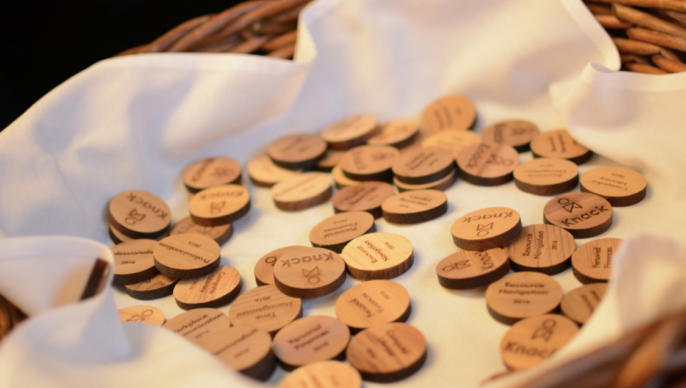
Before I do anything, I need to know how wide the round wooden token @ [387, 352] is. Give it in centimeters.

I'd put it at 3.2 centimeters.

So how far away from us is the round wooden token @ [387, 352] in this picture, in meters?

0.362 meters.

